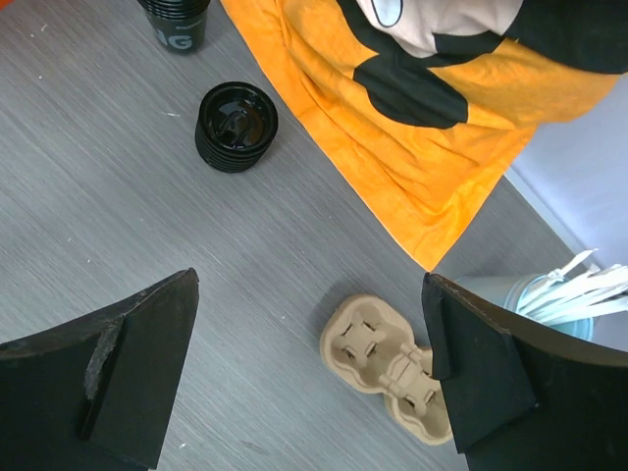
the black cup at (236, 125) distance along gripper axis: 0.306 meters.
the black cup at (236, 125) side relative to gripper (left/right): Left.
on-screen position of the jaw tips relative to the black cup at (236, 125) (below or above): Below.
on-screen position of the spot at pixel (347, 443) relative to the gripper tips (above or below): Below.
